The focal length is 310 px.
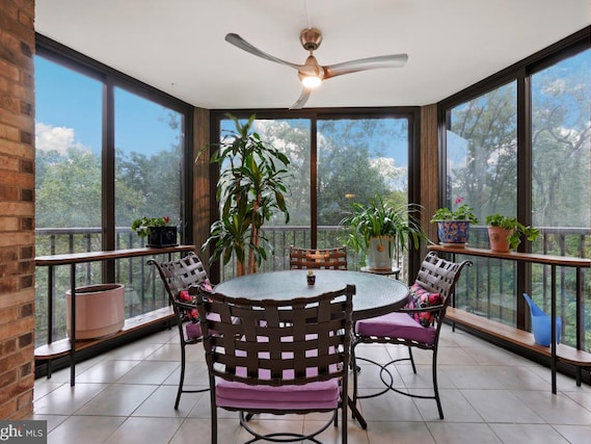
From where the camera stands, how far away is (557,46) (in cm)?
240

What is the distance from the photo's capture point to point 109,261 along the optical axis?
9.88ft

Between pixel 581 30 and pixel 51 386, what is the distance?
4647 millimetres

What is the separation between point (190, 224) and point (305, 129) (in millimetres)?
1859

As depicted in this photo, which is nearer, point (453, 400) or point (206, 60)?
point (453, 400)

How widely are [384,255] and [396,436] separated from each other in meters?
1.84

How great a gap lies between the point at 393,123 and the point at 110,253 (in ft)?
11.1

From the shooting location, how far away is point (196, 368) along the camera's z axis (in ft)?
8.11

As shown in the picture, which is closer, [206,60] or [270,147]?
[206,60]

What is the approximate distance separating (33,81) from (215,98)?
6.39 feet

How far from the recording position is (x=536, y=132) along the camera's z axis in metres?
2.66

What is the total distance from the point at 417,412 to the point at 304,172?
281cm

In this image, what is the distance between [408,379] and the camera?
2.27 m

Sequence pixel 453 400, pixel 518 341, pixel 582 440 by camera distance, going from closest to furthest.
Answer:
pixel 582 440 → pixel 453 400 → pixel 518 341

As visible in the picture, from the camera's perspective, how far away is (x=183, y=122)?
12.6ft

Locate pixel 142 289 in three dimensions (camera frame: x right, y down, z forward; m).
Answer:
(-1.66, 0.74, 3.45)

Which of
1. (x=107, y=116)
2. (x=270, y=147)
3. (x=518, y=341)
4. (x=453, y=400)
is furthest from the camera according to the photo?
(x=270, y=147)

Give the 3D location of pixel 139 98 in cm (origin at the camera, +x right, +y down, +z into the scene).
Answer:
(-165, -132, 336)

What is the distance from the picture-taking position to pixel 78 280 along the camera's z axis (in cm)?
291

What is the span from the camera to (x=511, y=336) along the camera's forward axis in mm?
2466

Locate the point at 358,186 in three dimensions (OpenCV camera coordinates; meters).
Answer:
(0.81, -0.45, 3.91)

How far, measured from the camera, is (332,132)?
3911mm

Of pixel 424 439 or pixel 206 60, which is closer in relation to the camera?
pixel 424 439
